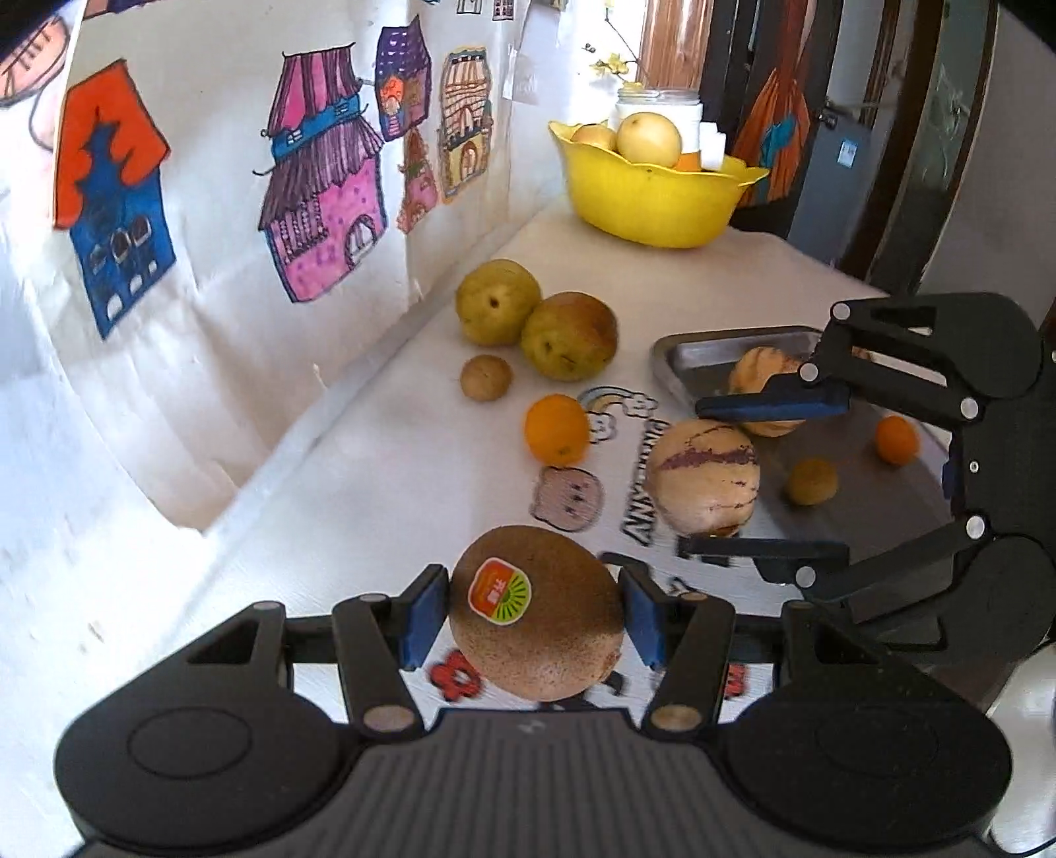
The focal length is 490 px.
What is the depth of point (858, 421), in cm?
29.6
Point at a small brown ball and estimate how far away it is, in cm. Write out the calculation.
Location: (486, 377)
Endpoints: (460, 378), (511, 378)
Span in the image = 511 − 460 = 51 px
Physical span ≈ 2.8 cm
Distance from the camera = focal length × physical span / span in the image = 490 × 2.8 / 51 = 26.9 cm
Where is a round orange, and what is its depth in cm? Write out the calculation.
Location: (555, 424)
Endpoints: (556, 394), (556, 466)
Span in the image = 466 − 394 = 72 px
Physical span ≈ 3.5 cm
Distance from the camera = focal length × physical span / span in the image = 490 × 3.5 / 72 = 23.8 cm
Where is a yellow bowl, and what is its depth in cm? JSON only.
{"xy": [647, 204], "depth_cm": 38.5}
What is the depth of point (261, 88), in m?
0.114
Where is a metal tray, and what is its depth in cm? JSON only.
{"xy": [882, 507], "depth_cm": 24.4}
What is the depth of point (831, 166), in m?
1.310
